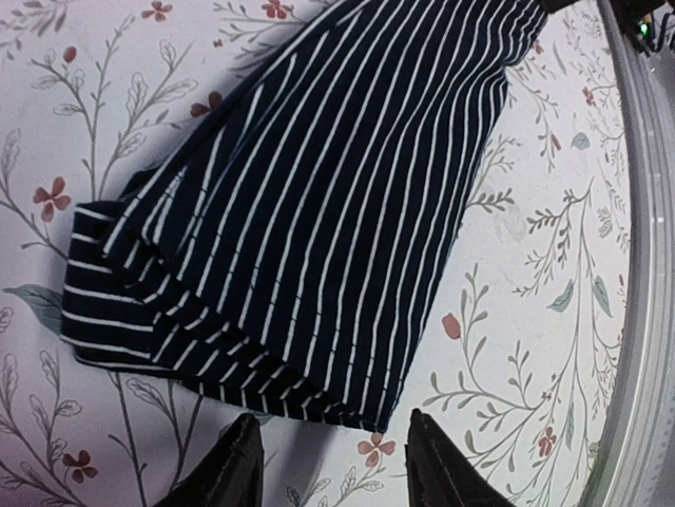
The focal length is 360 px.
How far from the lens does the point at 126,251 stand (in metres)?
0.07

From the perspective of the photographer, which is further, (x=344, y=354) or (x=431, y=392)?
(x=431, y=392)

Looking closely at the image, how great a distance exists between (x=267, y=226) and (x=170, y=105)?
0.199 ft

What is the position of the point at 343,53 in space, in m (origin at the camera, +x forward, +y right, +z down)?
(0.110, 0.003, -0.066)

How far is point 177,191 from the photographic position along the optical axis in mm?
76

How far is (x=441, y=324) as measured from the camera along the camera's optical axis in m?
0.13

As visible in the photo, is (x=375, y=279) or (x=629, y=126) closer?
(x=375, y=279)

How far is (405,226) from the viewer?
11.2 cm

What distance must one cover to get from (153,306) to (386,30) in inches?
4.87

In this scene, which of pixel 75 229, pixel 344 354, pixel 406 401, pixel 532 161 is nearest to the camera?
pixel 75 229

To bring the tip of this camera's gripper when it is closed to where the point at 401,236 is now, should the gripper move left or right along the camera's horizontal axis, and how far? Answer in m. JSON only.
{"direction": "right", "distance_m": 0.020}

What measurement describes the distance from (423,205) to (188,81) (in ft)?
0.31

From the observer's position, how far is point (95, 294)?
0.242 feet

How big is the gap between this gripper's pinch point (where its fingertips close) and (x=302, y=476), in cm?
3.1

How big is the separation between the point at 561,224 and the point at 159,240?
0.19 metres

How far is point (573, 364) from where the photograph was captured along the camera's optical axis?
0.16m

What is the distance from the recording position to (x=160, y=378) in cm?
9.6

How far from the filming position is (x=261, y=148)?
0.09 metres

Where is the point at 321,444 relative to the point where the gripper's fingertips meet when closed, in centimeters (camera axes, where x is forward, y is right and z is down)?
(1.6, -0.5, 1.4)

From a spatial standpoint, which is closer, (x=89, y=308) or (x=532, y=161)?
(x=89, y=308)

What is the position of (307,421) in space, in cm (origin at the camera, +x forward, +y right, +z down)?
(10.9, -0.9, 5.7)

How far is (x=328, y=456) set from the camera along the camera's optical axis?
0.360ft

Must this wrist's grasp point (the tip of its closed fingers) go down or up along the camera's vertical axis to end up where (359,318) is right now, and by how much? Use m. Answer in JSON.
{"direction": "up", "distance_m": 0.032}

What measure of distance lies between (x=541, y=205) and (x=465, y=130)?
0.07 meters

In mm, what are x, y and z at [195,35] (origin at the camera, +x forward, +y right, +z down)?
(114, -53, -81)

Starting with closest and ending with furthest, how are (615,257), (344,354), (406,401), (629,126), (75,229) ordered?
1. (75,229)
2. (344,354)
3. (406,401)
4. (615,257)
5. (629,126)

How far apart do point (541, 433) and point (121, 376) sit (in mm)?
186
